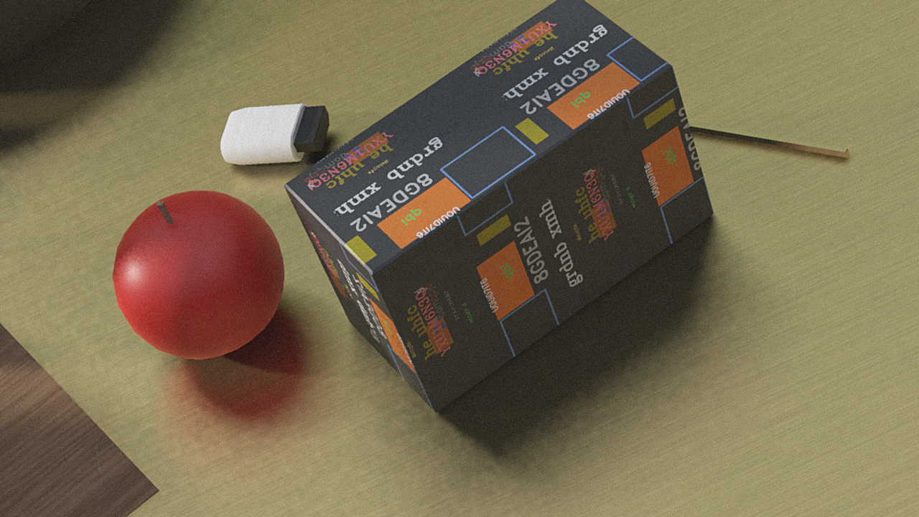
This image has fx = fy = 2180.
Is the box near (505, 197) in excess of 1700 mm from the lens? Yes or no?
No.

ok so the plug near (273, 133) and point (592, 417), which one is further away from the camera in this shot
The plug near (273, 133).

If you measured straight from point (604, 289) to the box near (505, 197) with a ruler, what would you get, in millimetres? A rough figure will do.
72 mm.

